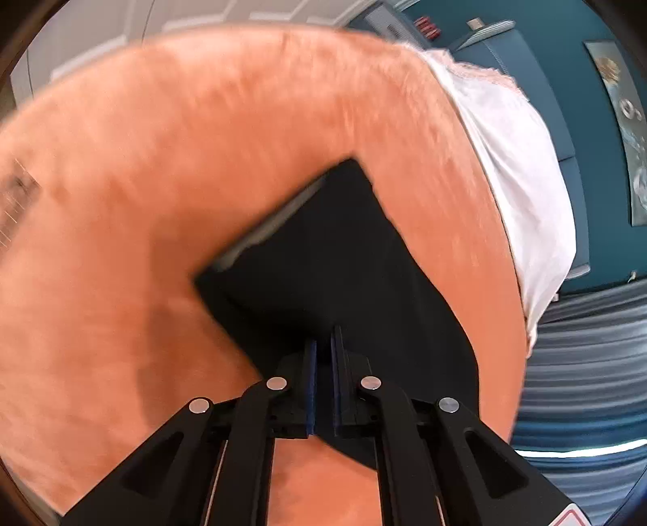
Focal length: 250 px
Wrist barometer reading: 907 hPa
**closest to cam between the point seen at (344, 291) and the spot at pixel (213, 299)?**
spot at pixel (213, 299)

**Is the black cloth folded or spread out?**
The black cloth looks folded.

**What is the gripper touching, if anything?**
Its fingertips are at the black cloth and seem to be touching it, though a firm grip isn't clear.

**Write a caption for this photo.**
A robot gripper reaches toward a folded black cloth on a fuzzy orange surface.

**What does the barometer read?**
907 hPa

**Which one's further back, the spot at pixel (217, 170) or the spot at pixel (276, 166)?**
spot at pixel (276, 166)

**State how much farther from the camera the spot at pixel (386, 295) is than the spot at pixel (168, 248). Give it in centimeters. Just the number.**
10.9

